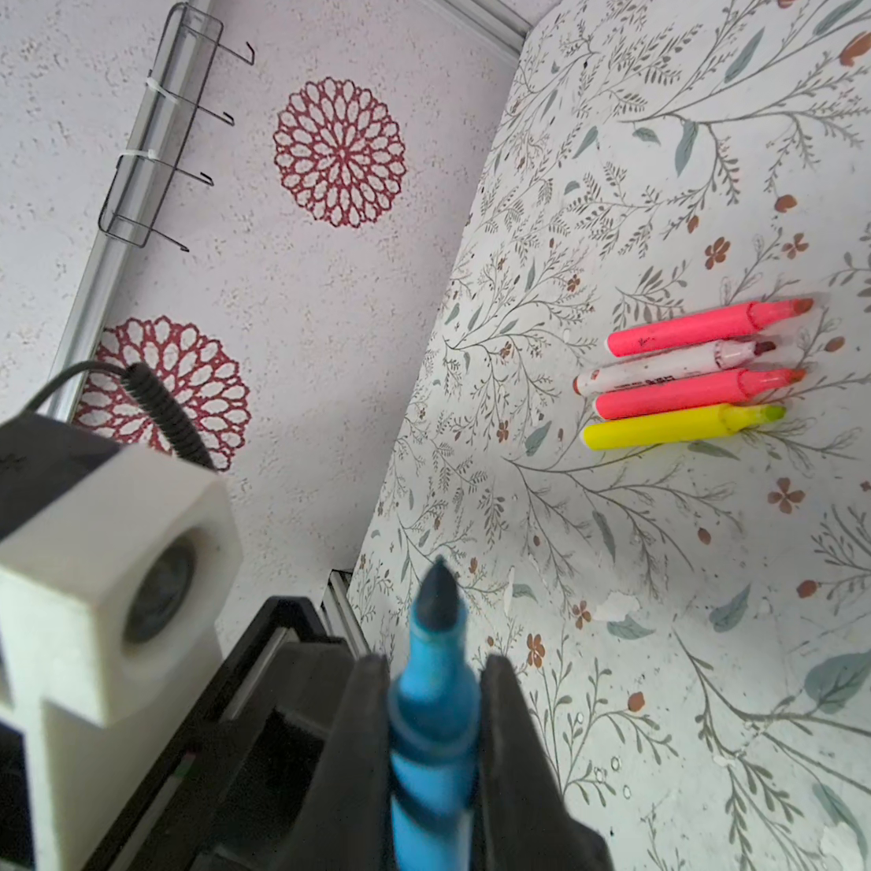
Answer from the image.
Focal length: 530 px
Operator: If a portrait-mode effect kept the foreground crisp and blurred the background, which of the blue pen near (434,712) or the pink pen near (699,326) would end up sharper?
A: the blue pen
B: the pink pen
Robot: A
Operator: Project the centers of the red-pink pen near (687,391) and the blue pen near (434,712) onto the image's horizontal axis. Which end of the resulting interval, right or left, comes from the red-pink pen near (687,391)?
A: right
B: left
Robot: A
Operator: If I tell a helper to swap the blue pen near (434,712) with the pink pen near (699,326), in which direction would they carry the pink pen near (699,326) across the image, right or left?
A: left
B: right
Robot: A
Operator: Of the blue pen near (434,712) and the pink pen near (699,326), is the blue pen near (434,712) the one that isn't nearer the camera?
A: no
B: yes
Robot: A
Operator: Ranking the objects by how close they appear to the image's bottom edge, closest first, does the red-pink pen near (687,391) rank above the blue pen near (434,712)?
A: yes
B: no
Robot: B
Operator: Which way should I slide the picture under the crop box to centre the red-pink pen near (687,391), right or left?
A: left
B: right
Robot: A
